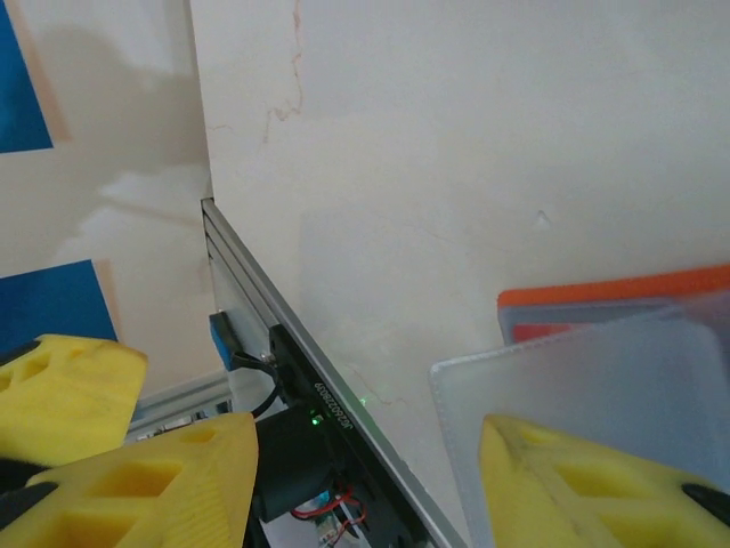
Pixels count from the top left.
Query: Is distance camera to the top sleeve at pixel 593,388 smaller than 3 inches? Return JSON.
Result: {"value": false}
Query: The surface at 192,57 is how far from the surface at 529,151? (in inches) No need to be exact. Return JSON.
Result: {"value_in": 16}
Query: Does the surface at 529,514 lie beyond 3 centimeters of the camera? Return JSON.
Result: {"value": true}
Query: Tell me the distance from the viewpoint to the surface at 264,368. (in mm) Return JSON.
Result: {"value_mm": 354}
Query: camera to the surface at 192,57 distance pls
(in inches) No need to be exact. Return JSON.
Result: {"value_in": 17}
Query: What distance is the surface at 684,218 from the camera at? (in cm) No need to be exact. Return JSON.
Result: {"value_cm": 10}
